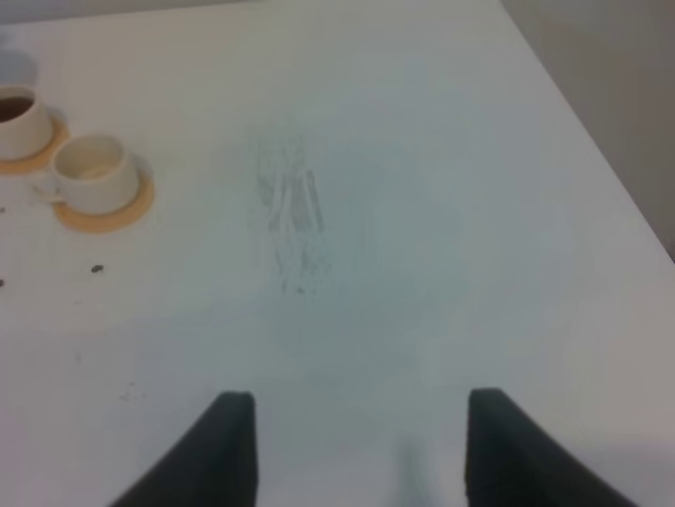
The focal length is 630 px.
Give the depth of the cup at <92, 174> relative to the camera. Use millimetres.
Around 495 mm
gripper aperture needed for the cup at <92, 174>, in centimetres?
Around 6.1 cm
